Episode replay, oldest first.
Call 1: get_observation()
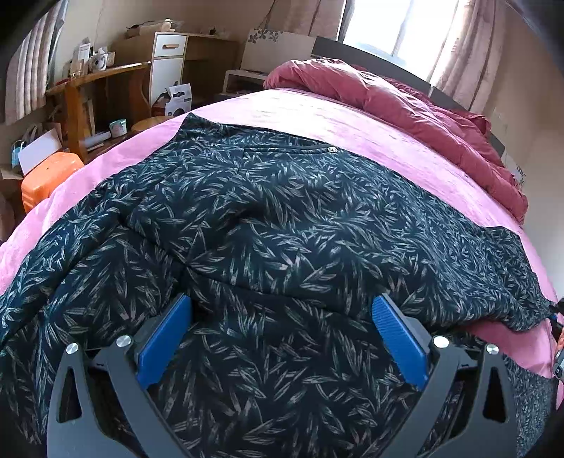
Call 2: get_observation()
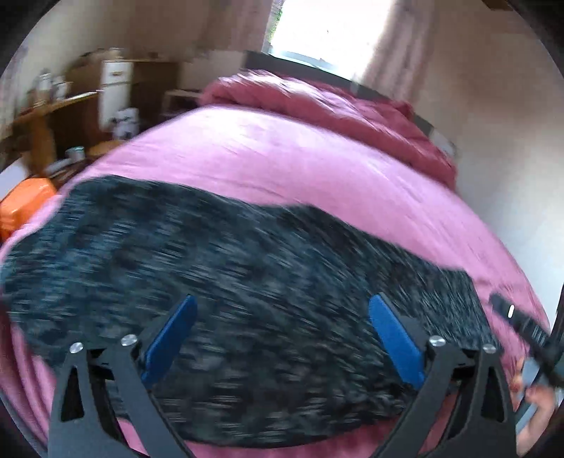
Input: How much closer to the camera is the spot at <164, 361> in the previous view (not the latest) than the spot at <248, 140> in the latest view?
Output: 43cm.
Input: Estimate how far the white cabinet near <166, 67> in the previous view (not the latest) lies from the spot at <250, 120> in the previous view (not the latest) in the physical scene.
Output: 113cm.
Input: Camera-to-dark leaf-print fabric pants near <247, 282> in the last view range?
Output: 19cm.
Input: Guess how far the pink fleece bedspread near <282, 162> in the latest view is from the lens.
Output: 44cm.
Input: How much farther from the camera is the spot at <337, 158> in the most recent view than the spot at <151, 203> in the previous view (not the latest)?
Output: 48cm.
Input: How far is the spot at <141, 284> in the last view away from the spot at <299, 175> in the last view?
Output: 34cm.
